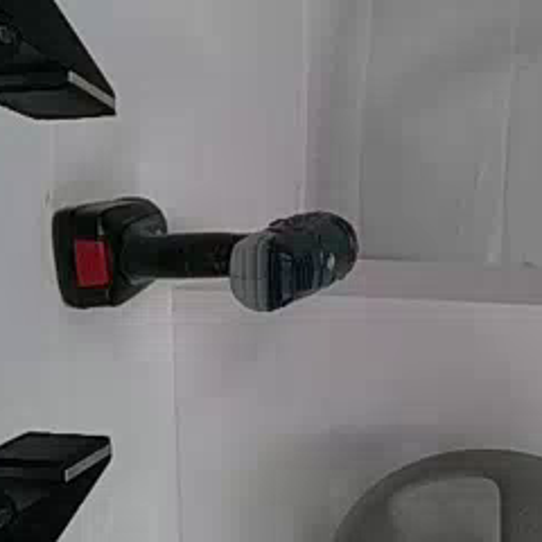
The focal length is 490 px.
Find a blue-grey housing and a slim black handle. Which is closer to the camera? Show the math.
Blue-grey housing: pixel (296, 263), depth ~ 26.7 cm
Slim black handle: pixel (181, 256), depth ~ 30.3 cm
Comparison: 26.7 < 30.3
Answer: blue-grey housing
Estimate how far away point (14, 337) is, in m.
0.269
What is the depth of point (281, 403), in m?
0.449
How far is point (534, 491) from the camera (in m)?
0.337
